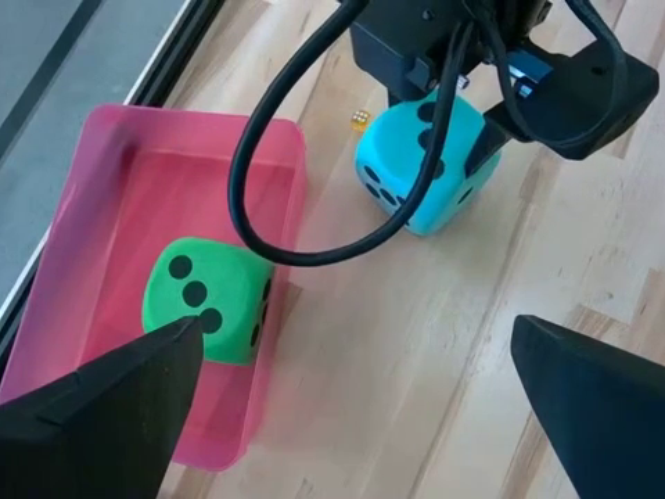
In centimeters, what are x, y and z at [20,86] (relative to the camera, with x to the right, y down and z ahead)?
(-111.8, -58.2, 156.0)

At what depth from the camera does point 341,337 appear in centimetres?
36.4

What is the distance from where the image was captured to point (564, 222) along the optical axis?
14.48 inches

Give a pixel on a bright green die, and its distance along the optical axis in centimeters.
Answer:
[205,300], 29.7 centimeters

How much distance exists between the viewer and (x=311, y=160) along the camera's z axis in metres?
0.406

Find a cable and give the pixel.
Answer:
(240, 180)

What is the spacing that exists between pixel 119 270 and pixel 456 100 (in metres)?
0.315

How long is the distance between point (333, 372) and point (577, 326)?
0.191 m

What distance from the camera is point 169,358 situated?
8.6 cm

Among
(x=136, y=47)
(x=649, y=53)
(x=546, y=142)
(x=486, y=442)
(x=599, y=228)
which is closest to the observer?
(x=546, y=142)

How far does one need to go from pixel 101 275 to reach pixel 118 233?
0.133 ft

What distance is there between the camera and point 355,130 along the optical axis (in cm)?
40.9

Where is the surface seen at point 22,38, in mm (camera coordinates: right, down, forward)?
(-1147, -782, 1616)

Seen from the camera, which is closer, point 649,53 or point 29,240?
point 649,53

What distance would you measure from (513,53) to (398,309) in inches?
7.98

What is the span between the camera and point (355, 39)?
0.698 ft

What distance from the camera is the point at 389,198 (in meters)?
0.339

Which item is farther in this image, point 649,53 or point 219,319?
point 649,53

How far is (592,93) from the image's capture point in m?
0.217
